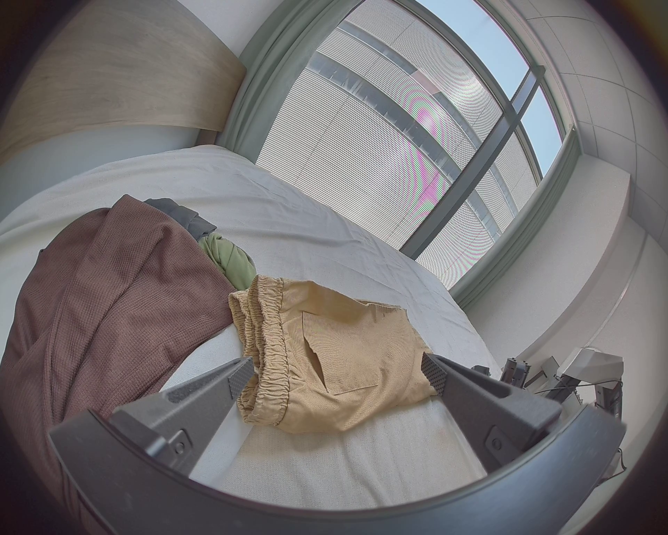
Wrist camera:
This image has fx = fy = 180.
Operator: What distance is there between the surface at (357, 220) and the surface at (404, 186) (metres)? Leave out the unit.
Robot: 0.433
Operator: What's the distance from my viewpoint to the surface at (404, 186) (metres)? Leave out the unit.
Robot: 1.203
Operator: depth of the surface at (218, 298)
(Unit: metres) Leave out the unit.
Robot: 0.197
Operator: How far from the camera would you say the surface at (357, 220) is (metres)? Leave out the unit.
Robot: 1.300
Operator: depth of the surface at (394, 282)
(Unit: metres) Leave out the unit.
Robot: 0.692
